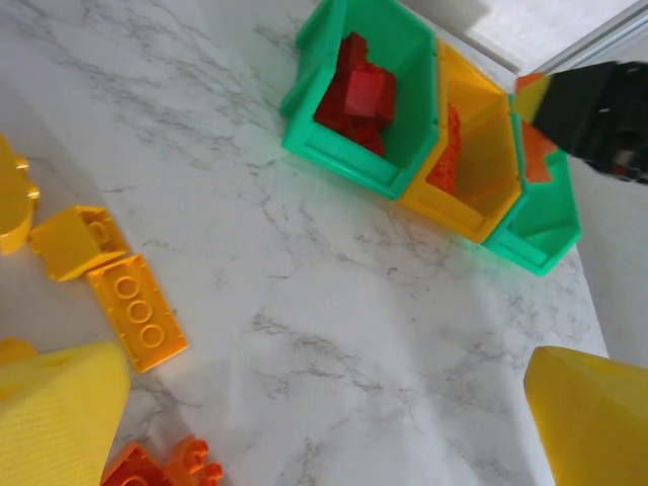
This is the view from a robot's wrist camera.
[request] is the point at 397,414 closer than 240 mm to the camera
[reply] nope
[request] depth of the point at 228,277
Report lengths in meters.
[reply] 0.279 m
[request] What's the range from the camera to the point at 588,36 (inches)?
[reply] 26.6 in
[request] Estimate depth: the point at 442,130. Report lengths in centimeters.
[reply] 34.8 cm
